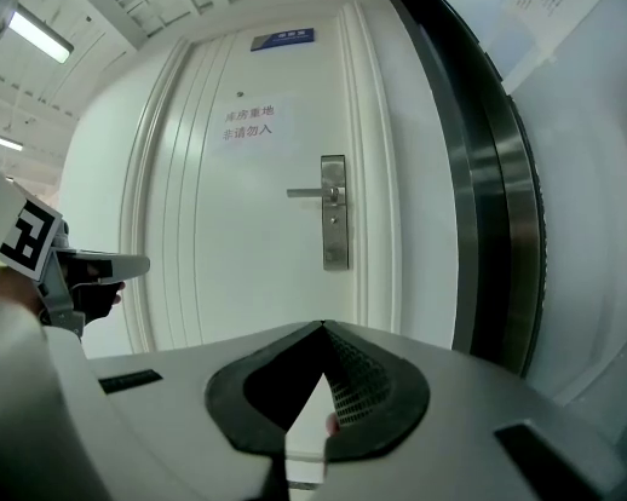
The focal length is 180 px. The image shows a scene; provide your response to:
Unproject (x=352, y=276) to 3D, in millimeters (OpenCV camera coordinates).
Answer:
(109, 74, 502)

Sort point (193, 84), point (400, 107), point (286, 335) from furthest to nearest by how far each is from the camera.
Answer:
point (193, 84) → point (400, 107) → point (286, 335)

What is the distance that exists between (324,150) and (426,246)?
404mm

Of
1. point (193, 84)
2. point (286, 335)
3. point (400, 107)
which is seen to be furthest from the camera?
point (193, 84)

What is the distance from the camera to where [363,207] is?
0.461 meters

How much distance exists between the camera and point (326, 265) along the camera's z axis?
0.510 metres

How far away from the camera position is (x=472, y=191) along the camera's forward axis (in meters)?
0.363

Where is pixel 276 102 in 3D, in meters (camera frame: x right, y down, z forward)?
(-0.135, -0.508, 0.510)

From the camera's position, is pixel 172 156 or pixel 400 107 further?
pixel 172 156

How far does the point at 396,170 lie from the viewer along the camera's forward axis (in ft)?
1.433

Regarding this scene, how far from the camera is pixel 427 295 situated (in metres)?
0.448

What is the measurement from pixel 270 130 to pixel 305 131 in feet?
0.390

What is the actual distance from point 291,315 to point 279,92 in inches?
29.46

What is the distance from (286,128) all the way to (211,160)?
0.283 metres

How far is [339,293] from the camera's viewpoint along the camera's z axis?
1.670ft

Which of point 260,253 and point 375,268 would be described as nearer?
point 375,268

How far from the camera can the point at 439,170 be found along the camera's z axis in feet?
1.413

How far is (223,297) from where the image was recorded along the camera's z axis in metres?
0.554

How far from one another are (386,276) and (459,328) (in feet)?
0.932

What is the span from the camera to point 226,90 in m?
0.532

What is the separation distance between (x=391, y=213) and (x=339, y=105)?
0.399 m

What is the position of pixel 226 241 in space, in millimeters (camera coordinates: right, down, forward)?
(-272, -25, 547)

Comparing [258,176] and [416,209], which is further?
[258,176]
